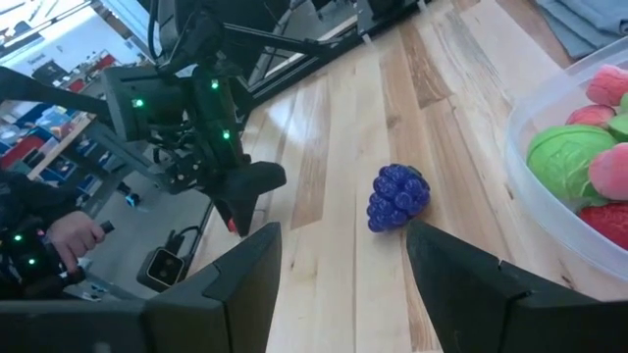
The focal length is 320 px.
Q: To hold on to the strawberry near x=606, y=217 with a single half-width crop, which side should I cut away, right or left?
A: Left
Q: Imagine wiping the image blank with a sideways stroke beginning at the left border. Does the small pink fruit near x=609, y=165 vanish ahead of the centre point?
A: No
